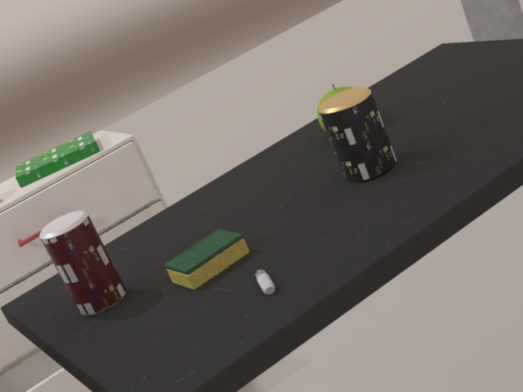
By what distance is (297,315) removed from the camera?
3.129 ft

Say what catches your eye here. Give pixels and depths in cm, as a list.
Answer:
- can (357, 135): 119.0 cm

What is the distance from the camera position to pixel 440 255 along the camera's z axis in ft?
8.389

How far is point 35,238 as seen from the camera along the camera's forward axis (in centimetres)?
211.2

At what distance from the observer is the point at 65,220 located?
1152mm

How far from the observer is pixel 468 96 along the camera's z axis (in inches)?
53.88

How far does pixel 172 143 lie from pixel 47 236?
3756 mm

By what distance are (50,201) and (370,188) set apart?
1154mm

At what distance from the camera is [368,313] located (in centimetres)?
242.1

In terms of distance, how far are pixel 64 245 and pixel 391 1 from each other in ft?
16.925

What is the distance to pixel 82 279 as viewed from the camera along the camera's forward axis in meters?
1.143

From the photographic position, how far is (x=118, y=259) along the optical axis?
1323 mm

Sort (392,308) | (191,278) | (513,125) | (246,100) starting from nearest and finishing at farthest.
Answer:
(191,278), (513,125), (392,308), (246,100)

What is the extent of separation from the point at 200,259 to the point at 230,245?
43 mm

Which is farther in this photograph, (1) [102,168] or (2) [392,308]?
(2) [392,308]

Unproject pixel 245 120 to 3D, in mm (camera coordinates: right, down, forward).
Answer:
(-81, -386, 4700)

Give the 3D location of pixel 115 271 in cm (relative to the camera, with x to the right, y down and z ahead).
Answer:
(-18.6, 9.7, 117.5)

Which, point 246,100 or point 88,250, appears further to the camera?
point 246,100
